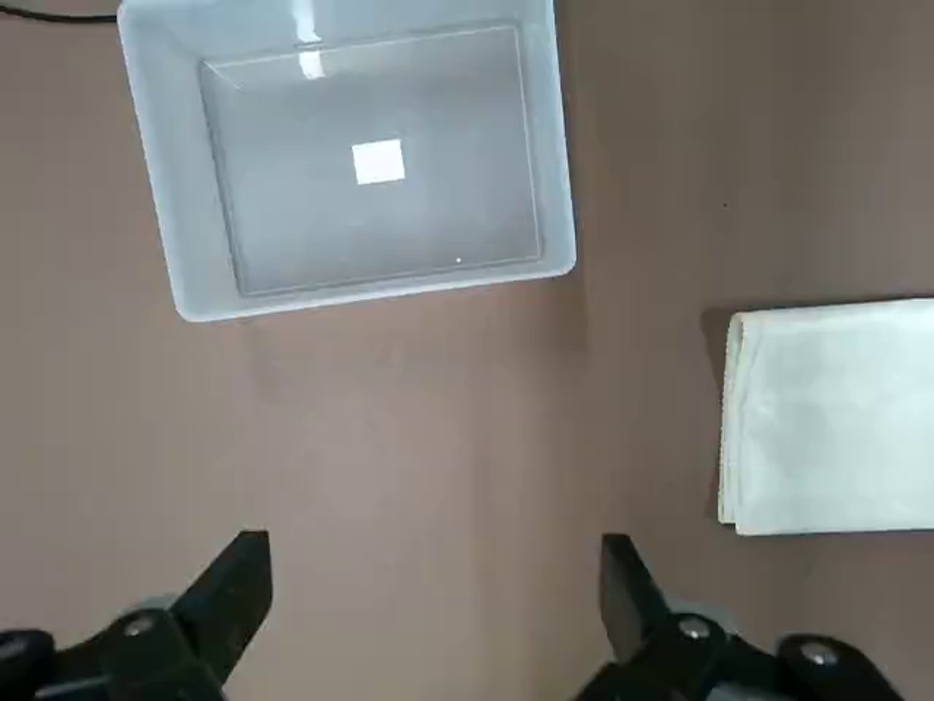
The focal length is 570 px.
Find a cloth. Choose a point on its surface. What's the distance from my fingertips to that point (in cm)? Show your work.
Where the fingertips would meet: at (439, 542), depth ≈ 15.6 cm
Cloth: at (828, 386), depth ≈ 55.2 cm
Ahead = object depth − fingertip depth = 55.2 − 15.6 = 39.6 cm
Right of the fingertips ≈ 36.1 cm
Down from the fingertips ≈ -2.3 cm
Distance = √(ahead² + right² + down²) = √(39.6² + 36.1² + (-2.3)²) = 53.6 cm
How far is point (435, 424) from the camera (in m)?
0.566
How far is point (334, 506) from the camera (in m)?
0.578
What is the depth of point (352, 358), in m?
0.555
